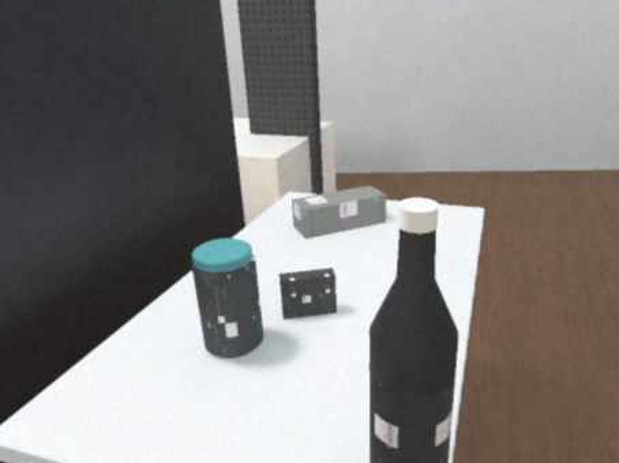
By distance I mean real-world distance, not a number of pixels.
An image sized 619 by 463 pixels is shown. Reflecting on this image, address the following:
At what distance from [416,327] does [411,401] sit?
0.066 m

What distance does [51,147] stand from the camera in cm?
81.5

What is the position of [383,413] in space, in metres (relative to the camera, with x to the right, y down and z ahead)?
(0.064, 0.156, 0.417)

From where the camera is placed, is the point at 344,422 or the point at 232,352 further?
the point at 232,352

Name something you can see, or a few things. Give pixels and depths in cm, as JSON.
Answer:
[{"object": "box", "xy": [338, 211], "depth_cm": 105.5}, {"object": "bottle", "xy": [412, 376], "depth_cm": 38.6}, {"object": "jar", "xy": [228, 297], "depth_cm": 65.1}]

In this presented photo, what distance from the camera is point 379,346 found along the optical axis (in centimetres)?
39.6

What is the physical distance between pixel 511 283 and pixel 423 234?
2.003 metres

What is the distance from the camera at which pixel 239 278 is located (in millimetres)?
647

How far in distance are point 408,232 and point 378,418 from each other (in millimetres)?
175

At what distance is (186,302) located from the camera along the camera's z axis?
84.0 centimetres

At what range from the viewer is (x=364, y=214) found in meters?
1.081

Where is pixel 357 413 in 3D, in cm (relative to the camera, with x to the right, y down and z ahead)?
(5.8, 21.7, 58.3)

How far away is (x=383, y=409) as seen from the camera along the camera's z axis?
415 mm

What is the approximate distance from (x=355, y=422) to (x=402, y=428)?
17.1cm

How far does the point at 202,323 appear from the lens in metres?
0.687

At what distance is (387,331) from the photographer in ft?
1.282
